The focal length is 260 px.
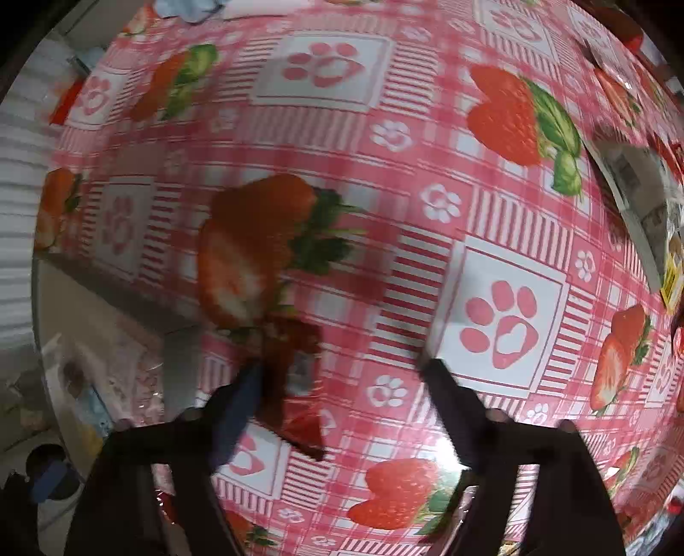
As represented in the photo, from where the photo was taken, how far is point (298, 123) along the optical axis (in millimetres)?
124

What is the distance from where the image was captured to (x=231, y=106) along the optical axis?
0.129 metres

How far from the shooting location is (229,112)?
130 millimetres

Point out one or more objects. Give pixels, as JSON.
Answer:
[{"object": "red snack", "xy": [294, 375]}]

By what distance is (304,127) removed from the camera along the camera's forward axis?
12.4 centimetres
